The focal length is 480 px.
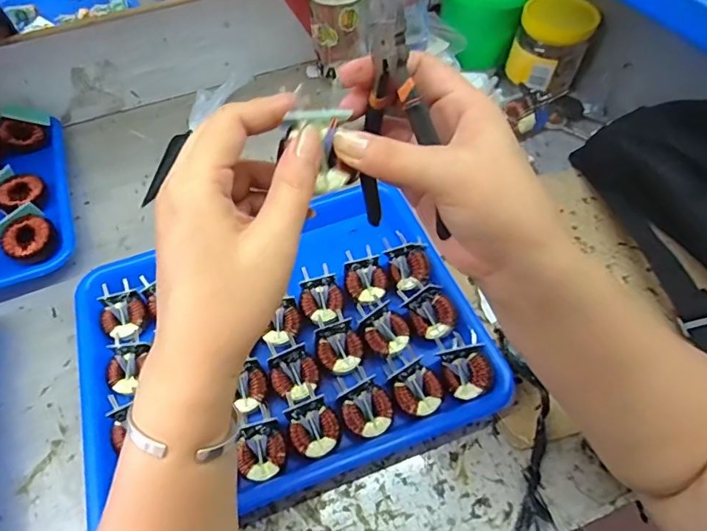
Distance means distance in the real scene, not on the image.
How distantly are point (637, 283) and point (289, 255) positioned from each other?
39.0 cm

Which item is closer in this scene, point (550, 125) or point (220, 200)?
point (220, 200)

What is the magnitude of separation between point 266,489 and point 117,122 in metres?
0.50

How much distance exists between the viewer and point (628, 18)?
0.53 meters

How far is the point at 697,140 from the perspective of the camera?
457mm

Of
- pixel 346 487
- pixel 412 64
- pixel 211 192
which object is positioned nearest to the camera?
pixel 211 192

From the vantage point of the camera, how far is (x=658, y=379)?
28.8 cm

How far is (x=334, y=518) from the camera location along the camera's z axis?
0.37 metres

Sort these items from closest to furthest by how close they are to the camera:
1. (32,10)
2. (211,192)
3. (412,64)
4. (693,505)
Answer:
(211,192) → (412,64) → (693,505) → (32,10)

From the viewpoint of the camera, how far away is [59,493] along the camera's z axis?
0.38 metres

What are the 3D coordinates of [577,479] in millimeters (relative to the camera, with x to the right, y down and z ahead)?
(166, 158, 389)

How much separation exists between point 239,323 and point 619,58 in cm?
55.9

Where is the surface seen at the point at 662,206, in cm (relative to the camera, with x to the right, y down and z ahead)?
(29.0, -5.8, 47.8)

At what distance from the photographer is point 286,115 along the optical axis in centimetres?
23.0

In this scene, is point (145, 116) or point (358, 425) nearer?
point (358, 425)

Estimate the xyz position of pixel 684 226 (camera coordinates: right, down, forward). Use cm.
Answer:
(30.6, -3.9, 47.3)

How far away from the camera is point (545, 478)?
15.28 inches

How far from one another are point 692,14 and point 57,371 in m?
0.63

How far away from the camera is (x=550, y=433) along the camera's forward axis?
0.41 metres

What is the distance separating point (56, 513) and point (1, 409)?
0.10 m

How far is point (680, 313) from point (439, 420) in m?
0.23

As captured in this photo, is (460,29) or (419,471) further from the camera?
(460,29)

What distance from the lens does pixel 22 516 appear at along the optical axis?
0.37 metres
